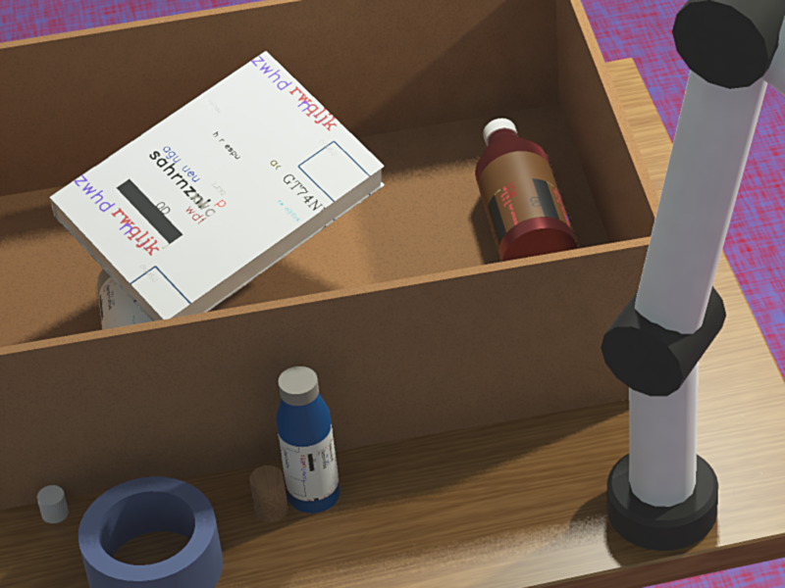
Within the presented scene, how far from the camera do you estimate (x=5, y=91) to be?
211.6 cm

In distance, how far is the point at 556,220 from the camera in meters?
2.02

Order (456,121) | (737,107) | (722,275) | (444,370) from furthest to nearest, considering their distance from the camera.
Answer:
(456,121), (722,275), (444,370), (737,107)

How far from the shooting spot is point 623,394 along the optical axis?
1.95 metres

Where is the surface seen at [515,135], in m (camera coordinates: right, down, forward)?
(0.111, -0.143, 2.128)

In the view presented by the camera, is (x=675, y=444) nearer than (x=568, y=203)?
Yes

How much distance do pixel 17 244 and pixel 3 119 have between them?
0.12 metres

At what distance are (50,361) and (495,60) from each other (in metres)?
0.58

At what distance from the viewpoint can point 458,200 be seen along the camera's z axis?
2145 millimetres

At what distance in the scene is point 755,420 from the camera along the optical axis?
6.309ft

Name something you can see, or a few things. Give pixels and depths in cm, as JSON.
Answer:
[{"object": "cap", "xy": [52, 504], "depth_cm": 188.3}, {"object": "bottle", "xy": [521, 196], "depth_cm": 204.1}]

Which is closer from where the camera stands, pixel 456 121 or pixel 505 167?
pixel 505 167

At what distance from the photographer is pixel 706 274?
5.395ft

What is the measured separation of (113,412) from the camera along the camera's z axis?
6.102 feet

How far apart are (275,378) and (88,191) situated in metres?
0.26

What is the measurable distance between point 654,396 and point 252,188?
448mm

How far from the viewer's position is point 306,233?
2.00m

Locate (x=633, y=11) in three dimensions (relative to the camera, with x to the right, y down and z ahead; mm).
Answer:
(361, -424, 3529)
